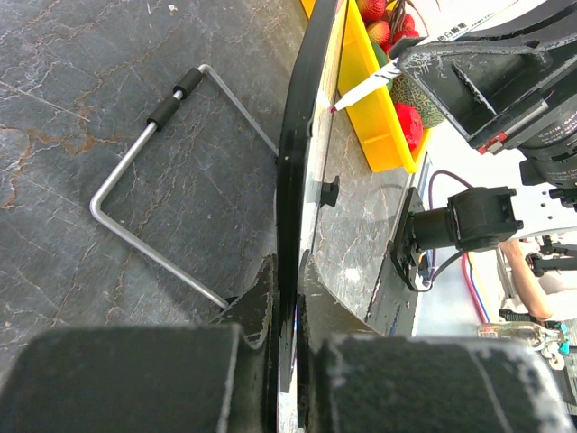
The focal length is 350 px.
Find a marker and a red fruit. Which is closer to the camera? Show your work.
Marker: pixel (389, 71), depth ≈ 23.0 cm
Red fruit: pixel (409, 117), depth ≈ 47.6 cm
Compare the depths: 23.0 < 47.6
Closer: marker
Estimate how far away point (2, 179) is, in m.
0.154
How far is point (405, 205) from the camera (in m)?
0.593
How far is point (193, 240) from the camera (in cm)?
23.1
